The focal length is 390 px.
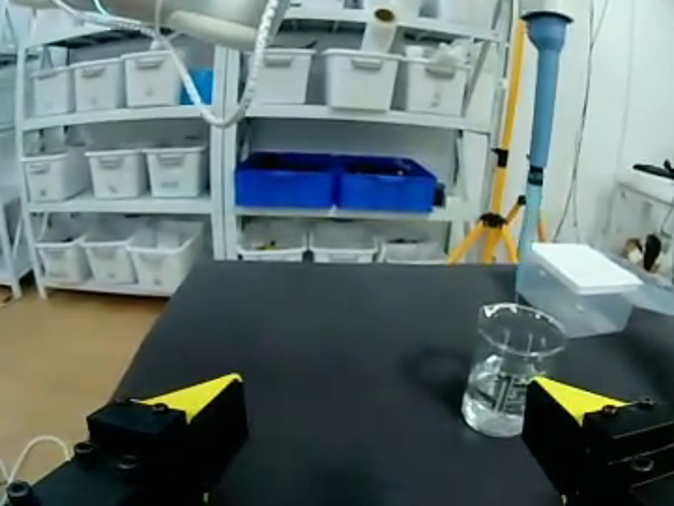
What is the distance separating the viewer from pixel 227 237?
1.730 meters

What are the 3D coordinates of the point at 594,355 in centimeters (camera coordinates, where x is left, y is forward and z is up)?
(-26.1, 33.4, -10.8)

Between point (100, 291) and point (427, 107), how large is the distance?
183.1 cm

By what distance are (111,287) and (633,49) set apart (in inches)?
139.61

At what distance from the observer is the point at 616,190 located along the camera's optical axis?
2182 millimetres

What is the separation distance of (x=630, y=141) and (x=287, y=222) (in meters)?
2.362

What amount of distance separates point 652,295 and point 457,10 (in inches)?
59.67

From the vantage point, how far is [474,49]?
1.714 metres

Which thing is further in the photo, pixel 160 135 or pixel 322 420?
pixel 160 135

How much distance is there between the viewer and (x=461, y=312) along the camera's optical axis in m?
0.427

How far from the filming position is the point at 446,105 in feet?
5.117

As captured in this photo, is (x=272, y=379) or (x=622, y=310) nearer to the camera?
(x=272, y=379)

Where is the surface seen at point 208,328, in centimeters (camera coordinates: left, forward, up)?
(13.1, 38.3, -7.6)

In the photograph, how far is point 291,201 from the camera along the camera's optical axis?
163.2cm

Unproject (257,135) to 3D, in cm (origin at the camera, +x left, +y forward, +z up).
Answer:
(45.0, 209.3, 63.9)

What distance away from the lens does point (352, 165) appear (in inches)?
79.30

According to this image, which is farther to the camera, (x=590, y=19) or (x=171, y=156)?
(x=590, y=19)

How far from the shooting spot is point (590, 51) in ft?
6.160

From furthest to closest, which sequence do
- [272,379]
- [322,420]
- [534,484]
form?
[272,379] > [322,420] > [534,484]

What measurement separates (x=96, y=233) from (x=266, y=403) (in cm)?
202.6

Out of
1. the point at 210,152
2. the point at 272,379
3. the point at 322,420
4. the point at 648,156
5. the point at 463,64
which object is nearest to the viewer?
the point at 322,420

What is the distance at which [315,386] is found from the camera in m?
0.309

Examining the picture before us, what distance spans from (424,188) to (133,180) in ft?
4.347
